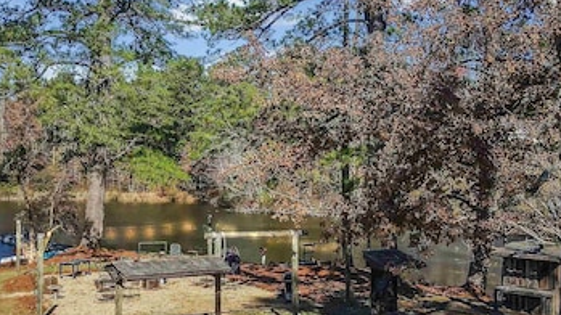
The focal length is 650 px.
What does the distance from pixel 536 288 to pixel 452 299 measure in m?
2.37

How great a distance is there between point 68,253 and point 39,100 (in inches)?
250

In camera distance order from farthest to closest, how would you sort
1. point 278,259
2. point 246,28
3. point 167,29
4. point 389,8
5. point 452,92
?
point 278,259, point 167,29, point 246,28, point 389,8, point 452,92

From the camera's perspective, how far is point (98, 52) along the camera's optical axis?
74.7ft

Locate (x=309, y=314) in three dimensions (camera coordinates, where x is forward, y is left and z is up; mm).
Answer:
(16052, -723, -3933)

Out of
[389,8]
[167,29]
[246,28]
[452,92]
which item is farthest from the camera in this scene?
[167,29]

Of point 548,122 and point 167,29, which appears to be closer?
point 548,122

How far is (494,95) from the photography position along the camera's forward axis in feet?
42.1

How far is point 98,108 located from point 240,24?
655 cm

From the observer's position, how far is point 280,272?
2332 centimetres

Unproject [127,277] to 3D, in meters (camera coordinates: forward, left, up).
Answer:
(12.40, 2.96, -2.32)

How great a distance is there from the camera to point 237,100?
19545 millimetres

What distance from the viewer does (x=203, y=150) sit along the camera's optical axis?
1964 centimetres

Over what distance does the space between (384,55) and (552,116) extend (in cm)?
379

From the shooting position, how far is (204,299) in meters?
17.8

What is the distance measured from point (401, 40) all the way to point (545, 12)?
9.16ft

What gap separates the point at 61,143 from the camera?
26.1 metres

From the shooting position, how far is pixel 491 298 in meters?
19.6

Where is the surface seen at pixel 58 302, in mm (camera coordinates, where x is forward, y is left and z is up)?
(16963, 5919, -3879)

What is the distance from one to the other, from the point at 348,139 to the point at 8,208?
48.9 metres

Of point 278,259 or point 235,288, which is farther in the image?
point 278,259

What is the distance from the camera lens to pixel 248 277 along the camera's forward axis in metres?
22.0

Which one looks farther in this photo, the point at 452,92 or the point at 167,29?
the point at 167,29
